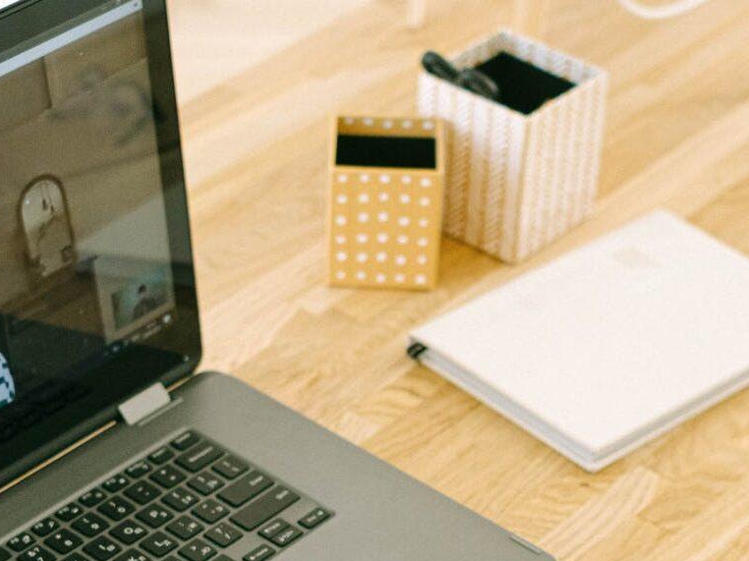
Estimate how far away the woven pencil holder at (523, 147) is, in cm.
133.9
